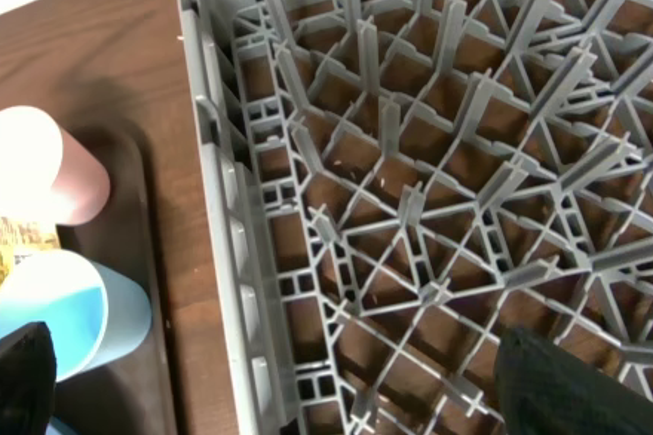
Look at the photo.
[request] What side-to-side motion aligns the claw with the grey rack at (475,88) (cm)?
[reply] Right by 10.9 cm.
[request] how far is the grey rack off the gripper line vertically in the hand cam
Answer in cm.
[reply] Up by 1.0 cm.
[request] For the next grasp on the pink cup, shift left or shift right?
[reply] Left.
[request] If the gripper moves 8 cm in the direction it points, is it still short of the grey rack, or not? True or false?
[reply] True.
